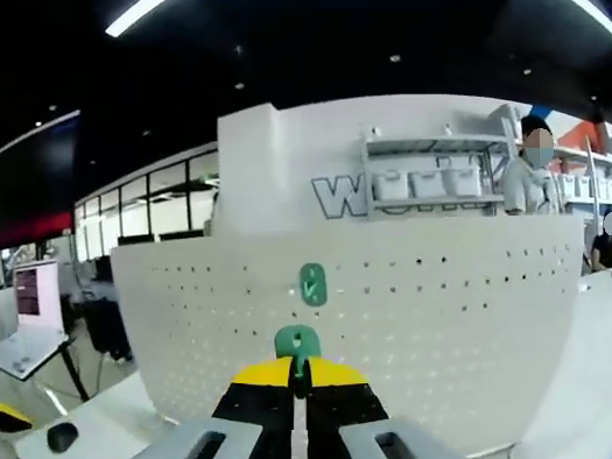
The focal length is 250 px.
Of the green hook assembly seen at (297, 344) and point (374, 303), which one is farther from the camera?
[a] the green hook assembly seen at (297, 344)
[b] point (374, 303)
b
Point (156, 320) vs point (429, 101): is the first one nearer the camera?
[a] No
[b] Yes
b
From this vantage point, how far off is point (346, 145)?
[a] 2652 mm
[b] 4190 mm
a
